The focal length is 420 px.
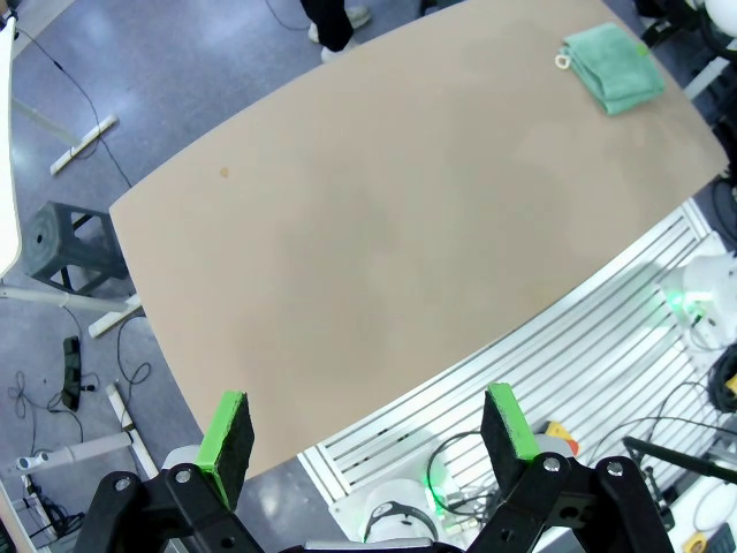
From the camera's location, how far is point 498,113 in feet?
2.272

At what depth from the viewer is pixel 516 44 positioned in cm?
71.2

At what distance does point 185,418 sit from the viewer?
157.9 cm

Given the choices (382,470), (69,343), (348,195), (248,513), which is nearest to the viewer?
(348,195)

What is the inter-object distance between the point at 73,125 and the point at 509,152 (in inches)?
92.87

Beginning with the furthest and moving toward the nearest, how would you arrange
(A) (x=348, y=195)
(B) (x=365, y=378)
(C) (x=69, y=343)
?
(C) (x=69, y=343), (A) (x=348, y=195), (B) (x=365, y=378)

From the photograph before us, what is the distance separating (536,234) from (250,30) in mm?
1878

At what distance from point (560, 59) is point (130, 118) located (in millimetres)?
1993

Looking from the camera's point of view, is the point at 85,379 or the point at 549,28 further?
the point at 85,379

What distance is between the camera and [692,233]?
0.757 metres

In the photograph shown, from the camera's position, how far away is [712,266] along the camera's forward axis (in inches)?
26.03

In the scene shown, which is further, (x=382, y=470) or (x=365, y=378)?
(x=382, y=470)

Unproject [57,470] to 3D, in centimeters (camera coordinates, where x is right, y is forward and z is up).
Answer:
(-161.7, 158.5, -97.2)

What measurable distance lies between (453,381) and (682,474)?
607 mm

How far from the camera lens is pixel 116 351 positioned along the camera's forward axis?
1.640 m

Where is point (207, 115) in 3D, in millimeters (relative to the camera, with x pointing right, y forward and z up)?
(-744, 1744, 781)

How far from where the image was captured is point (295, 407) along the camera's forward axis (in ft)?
2.136

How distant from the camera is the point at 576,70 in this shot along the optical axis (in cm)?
68.8

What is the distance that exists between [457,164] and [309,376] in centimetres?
43.2

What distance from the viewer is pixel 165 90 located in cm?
180.0

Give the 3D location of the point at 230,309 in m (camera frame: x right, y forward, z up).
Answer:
(-0.233, 0.686, -0.043)

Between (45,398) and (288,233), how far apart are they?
190.4 cm

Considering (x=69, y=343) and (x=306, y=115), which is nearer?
(x=306, y=115)
